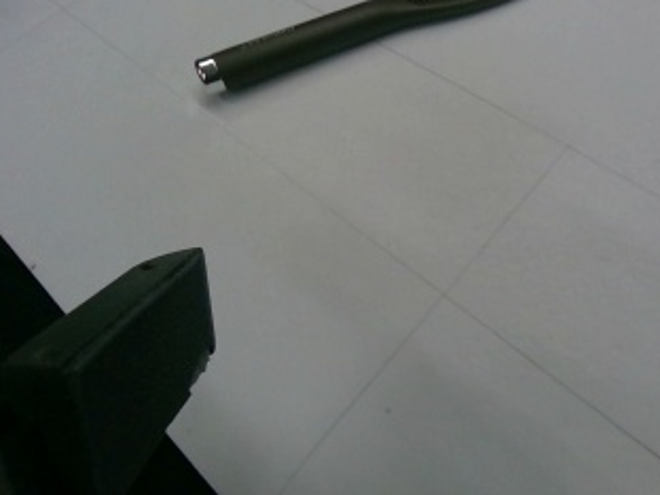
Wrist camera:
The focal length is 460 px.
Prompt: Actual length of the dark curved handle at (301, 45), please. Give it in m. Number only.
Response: 0.108

